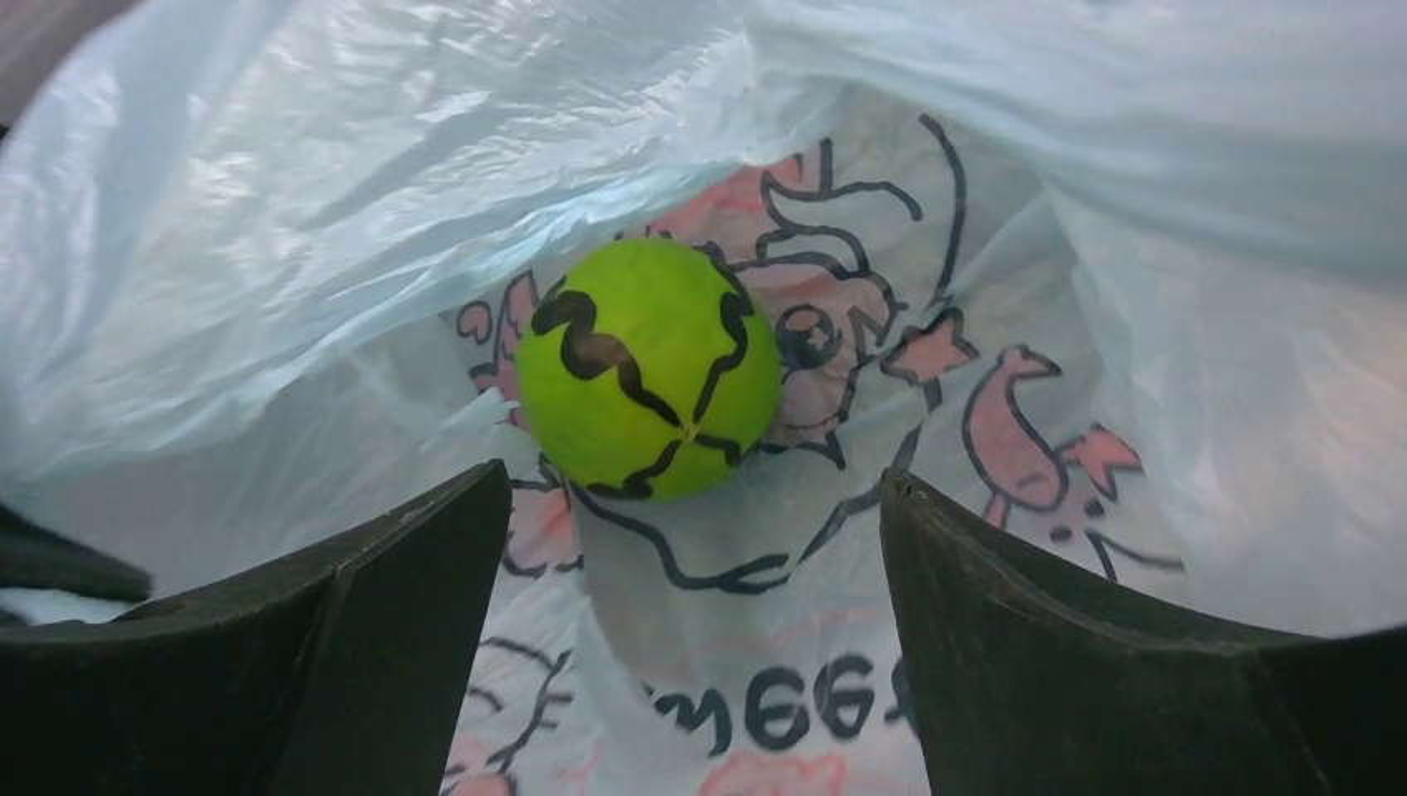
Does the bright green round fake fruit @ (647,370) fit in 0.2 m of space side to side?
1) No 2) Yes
2
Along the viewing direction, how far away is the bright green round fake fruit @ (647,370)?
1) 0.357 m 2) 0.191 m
2
